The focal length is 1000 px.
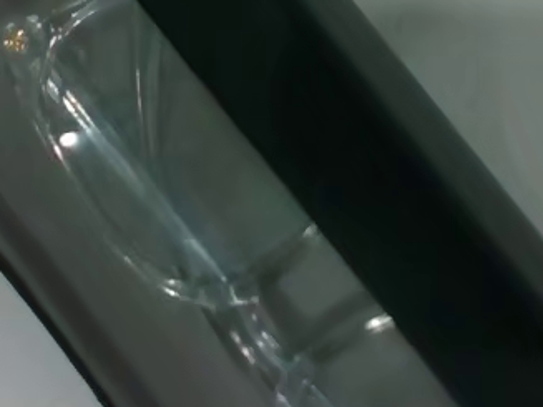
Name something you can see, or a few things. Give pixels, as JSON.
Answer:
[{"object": "clear glasses", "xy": [205, 243]}]

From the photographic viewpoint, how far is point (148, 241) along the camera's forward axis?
20.6cm

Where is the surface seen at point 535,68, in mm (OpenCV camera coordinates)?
(60, -31, 226)

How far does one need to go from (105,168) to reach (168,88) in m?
0.021

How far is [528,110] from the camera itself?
0.224 meters

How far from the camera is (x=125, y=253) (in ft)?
0.674

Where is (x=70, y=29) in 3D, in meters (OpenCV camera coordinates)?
(-0.042, -0.036, 0.209)

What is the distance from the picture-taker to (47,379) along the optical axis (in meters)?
0.201

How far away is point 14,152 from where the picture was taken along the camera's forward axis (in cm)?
20.5

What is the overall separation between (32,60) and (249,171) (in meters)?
0.050

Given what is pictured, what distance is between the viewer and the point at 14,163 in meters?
0.205

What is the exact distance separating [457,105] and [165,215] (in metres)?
0.069

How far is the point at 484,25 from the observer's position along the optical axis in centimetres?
22.6

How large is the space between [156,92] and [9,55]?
0.031 metres

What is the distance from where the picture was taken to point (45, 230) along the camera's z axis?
20.4cm
